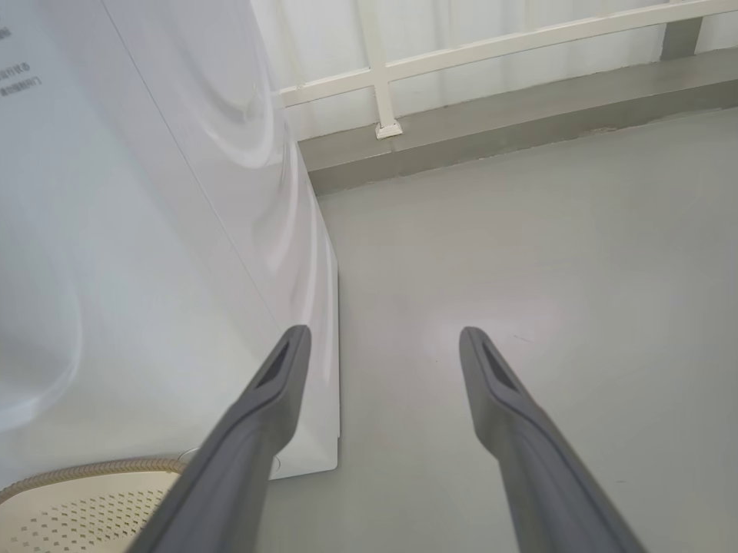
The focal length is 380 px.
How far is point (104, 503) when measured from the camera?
0.407 m

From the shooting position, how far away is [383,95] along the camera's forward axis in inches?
42.99

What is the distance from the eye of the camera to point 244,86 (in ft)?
1.360

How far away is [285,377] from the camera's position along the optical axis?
0.085m

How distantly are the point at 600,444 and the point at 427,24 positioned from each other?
3.470 feet

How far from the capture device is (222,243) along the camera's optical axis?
279mm

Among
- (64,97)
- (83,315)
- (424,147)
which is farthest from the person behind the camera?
(424,147)

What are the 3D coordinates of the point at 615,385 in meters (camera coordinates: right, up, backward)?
(0.323, -0.143, -0.476)

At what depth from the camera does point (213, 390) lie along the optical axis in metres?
0.325

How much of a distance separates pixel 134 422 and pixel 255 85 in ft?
1.278

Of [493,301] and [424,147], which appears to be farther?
[424,147]

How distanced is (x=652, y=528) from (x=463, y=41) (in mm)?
1140

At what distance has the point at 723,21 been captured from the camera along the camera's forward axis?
109.4 centimetres

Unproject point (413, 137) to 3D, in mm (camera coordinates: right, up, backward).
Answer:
(125, 388, -1088)

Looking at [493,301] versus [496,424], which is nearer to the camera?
[496,424]

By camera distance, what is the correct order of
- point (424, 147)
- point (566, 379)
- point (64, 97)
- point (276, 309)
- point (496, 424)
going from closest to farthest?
point (496, 424) < point (64, 97) < point (276, 309) < point (566, 379) < point (424, 147)

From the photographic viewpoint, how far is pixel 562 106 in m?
1.044

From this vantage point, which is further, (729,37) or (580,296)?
(729,37)

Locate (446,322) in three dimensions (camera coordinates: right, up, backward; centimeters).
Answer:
(12.9, -7.7, -62.8)

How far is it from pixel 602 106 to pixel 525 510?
1.198 meters

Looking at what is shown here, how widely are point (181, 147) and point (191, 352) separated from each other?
151mm

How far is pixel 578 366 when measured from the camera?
0.509m

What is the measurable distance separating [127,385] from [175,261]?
148mm
